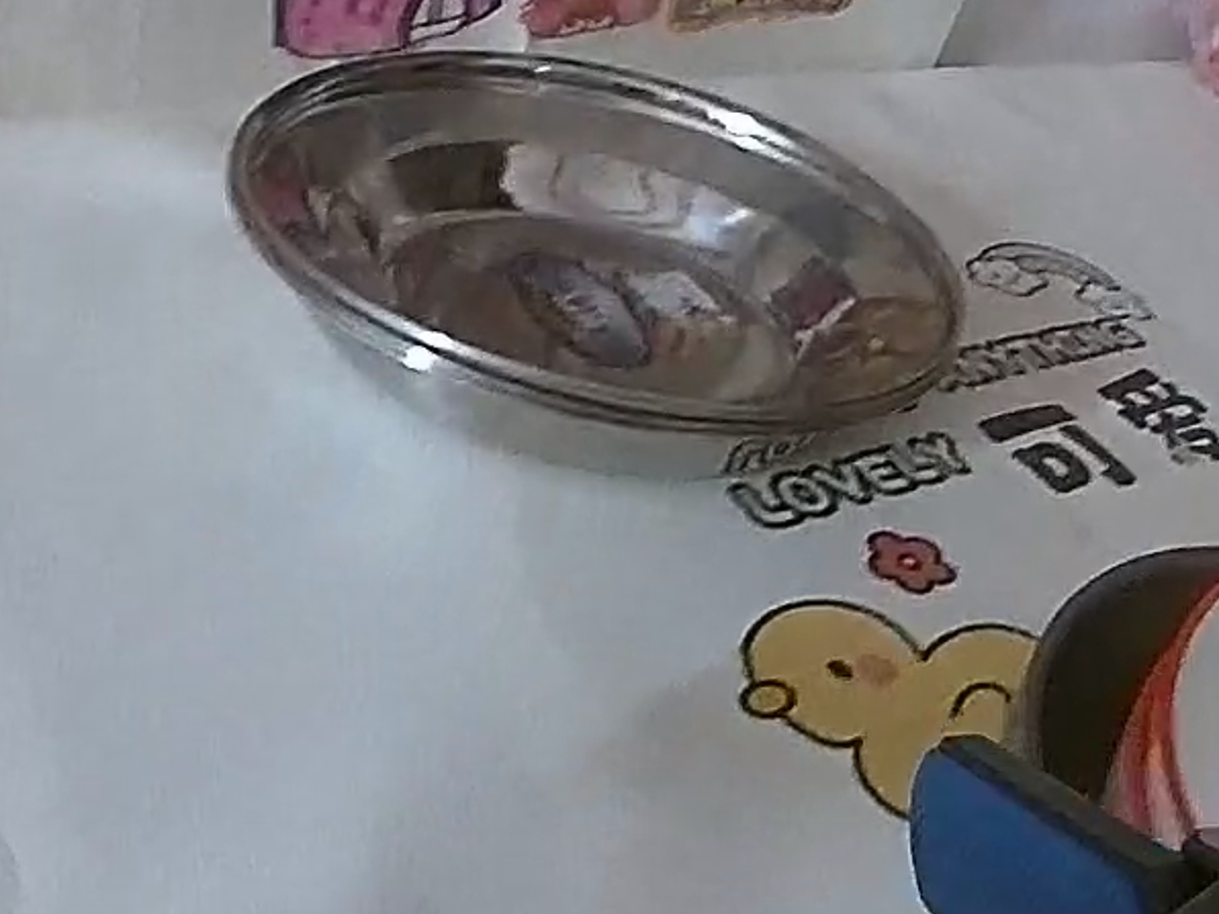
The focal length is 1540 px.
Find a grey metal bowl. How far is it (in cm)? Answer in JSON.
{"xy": [610, 270], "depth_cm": 36.9}
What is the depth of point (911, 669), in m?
0.278
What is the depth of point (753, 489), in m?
0.318
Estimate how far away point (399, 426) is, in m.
0.317
